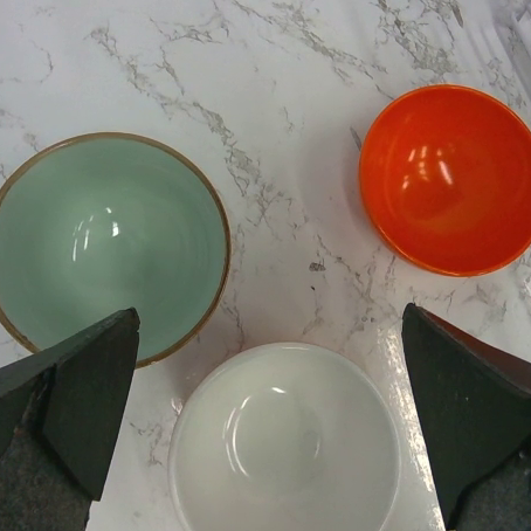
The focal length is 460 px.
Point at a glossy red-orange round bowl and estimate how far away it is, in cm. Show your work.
Pixel: (453, 177)
Edges: (453, 85), (453, 275)
Span in pixels = 275 - 85 = 190 px
True span ≈ 11.2 cm
Depth = focal length × true span / span in pixels = 460 × 11.2 / 190 = 27.1 cm
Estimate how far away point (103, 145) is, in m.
0.235
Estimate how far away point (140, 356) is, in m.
0.222
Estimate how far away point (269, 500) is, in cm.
25.8
